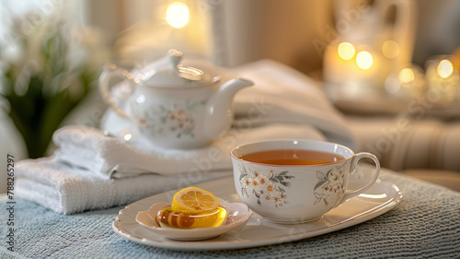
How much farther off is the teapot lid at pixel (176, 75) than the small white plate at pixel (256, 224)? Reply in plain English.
Looks like 15.3 cm.
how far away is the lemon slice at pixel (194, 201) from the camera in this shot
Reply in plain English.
Around 69.0 cm.
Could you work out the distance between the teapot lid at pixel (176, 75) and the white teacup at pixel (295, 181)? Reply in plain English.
23.4 cm
